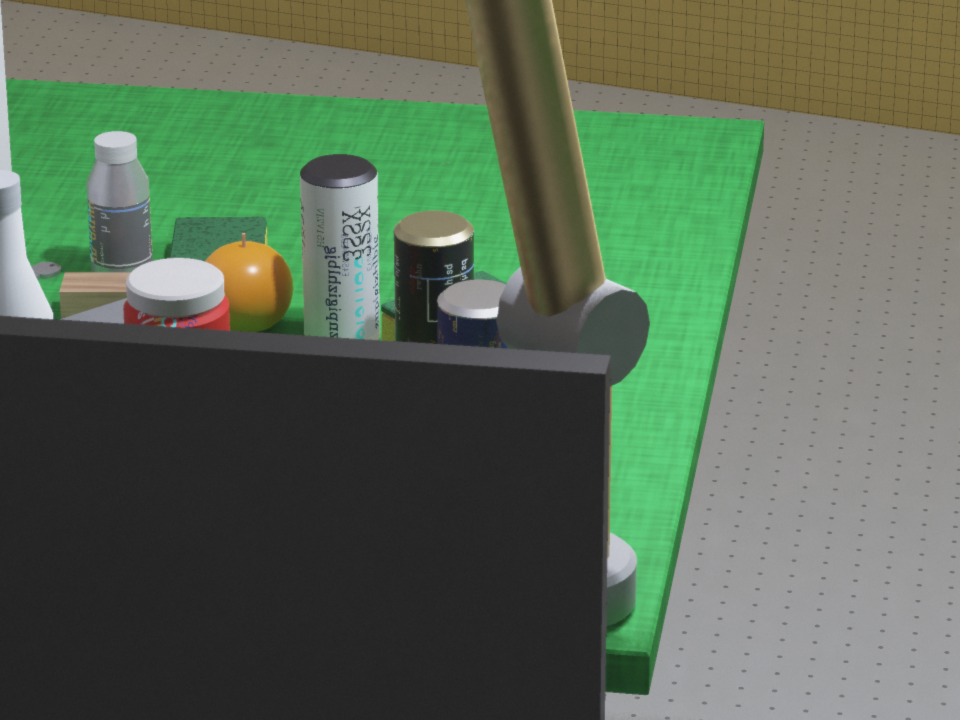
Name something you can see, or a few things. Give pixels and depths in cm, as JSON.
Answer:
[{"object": "can", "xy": [340, 247], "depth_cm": 239.6}]

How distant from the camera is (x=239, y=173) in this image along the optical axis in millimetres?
2731

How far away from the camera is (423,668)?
170.1 cm

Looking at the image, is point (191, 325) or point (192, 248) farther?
point (192, 248)

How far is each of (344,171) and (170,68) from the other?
312.3cm

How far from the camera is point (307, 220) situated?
7.871 ft

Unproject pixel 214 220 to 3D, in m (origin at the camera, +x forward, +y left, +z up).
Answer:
(2.586, 0.197, 0.103)

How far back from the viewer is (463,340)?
219.8cm

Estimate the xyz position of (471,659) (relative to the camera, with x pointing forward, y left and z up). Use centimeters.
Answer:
(169.5, 0.4, -14.5)

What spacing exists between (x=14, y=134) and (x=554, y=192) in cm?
94.1

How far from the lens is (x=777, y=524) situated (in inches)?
162.75

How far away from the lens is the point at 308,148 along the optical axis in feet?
9.108

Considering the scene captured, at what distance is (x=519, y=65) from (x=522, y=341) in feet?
0.637

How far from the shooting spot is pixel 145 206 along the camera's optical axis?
2.526 m

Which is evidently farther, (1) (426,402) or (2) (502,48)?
(2) (502,48)

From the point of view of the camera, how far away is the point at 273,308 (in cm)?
244.4

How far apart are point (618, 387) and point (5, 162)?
0.456 m
